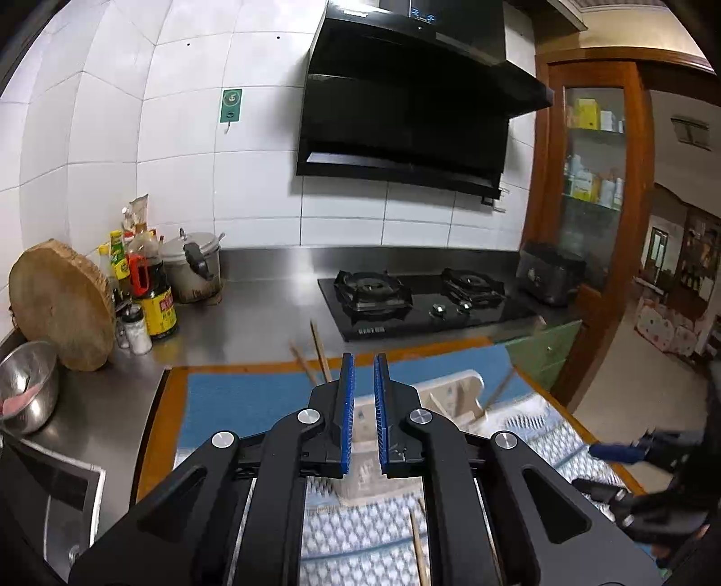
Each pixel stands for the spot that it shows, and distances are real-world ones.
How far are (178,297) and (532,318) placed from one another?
1223 millimetres

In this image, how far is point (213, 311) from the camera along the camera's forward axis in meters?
0.735

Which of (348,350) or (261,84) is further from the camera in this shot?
(261,84)

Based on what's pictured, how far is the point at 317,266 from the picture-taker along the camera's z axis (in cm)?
105.6

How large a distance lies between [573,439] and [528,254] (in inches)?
35.49

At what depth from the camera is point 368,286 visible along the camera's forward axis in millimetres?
893

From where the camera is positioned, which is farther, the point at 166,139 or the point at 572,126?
the point at 572,126

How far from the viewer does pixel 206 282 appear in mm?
766

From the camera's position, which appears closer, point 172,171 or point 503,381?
point 503,381

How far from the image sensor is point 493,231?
1.284 m

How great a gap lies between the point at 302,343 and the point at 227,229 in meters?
0.561

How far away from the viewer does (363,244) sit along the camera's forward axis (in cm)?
110.7

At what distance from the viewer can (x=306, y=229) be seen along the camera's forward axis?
101.0 centimetres

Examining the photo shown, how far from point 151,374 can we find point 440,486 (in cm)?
63.9

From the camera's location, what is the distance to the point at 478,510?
4.3 centimetres

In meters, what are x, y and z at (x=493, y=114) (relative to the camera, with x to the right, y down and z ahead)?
(0.565, -0.766, 0.929)

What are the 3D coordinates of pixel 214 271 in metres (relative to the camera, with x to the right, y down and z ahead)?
(-0.479, -0.065, 0.804)

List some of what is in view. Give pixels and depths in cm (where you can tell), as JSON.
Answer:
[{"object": "sink", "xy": [59, 496]}, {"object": "holder", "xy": [455, 397], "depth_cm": 33.9}, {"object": "pressure cooker", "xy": [193, 267], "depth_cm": 64.6}, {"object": "dark appliance", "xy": [549, 271], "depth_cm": 96.2}, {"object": "steel bowl", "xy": [27, 382]}, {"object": "black gas hob", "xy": [423, 298], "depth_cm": 96.3}]
